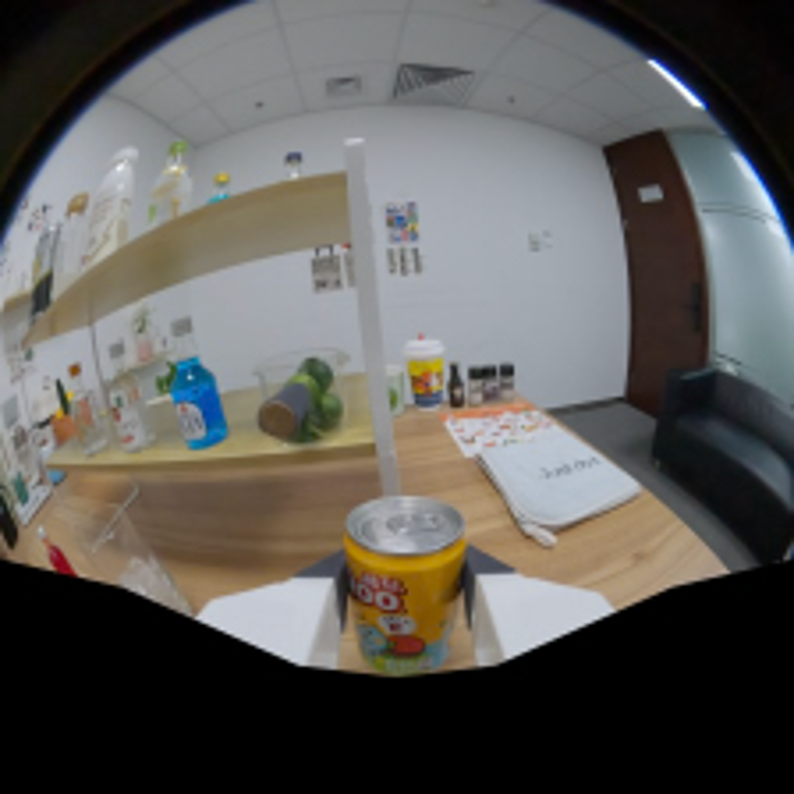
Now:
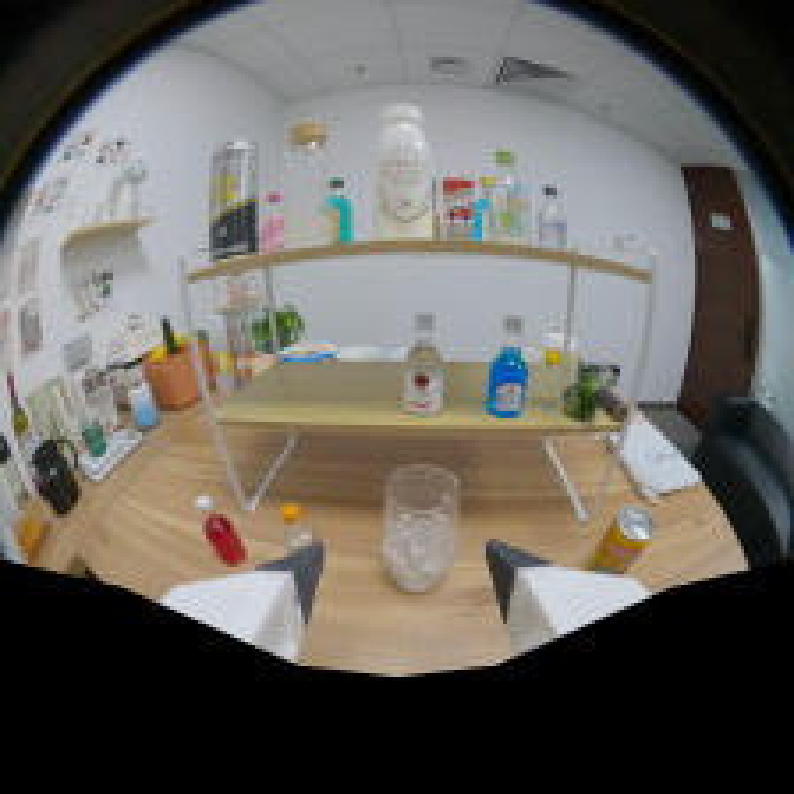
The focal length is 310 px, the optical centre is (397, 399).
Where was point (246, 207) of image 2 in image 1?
[43, 280]
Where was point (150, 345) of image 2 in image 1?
[55, 405]
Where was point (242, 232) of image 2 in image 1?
[40, 301]
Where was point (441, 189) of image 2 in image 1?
hidden
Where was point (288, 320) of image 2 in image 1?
hidden
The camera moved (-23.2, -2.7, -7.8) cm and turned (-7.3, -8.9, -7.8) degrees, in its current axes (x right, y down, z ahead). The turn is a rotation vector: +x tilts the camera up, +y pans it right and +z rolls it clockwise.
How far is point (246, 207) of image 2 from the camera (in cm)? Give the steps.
Same point in image 1: (43, 280)
Lens distortion: too large to triangulate
Depth ≈ 23.7 cm
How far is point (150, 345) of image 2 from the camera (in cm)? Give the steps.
Same point in image 1: (55, 405)
Lens distortion: too large to triangulate
Depth ≈ 69.2 cm
